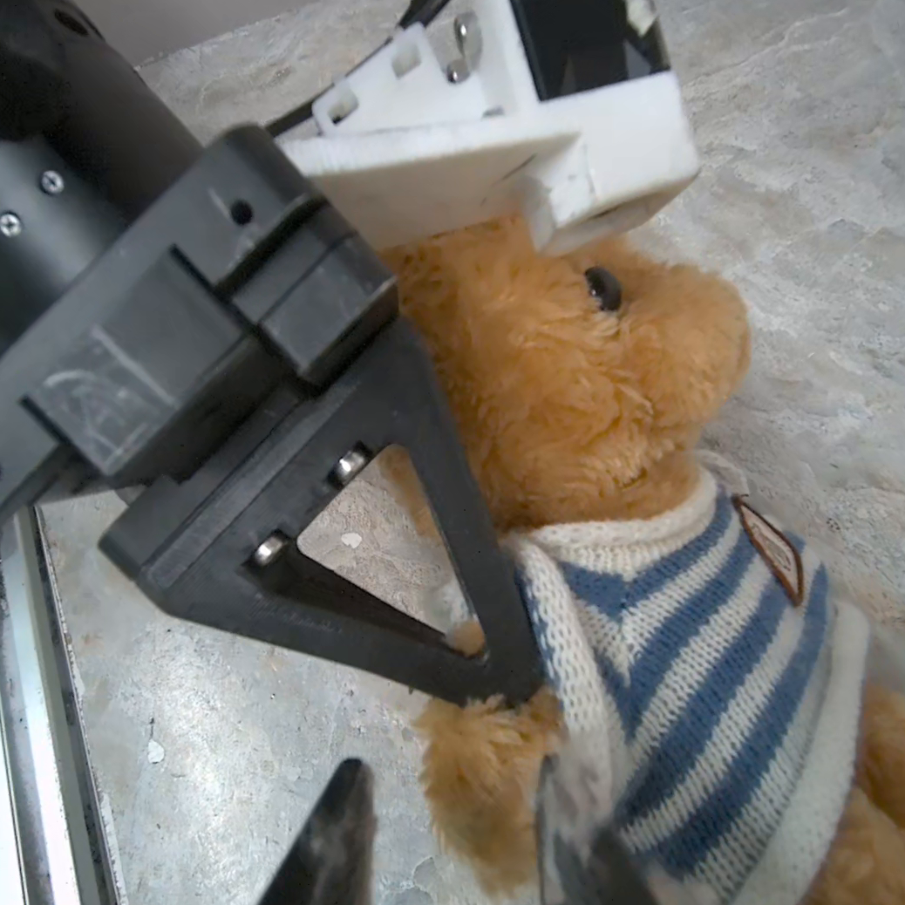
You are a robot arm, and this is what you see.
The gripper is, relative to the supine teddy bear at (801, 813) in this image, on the left.
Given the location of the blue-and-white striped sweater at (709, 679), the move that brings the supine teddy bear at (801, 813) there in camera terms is 0.017 meters left, 0.024 meters up and 0.008 meters forward.
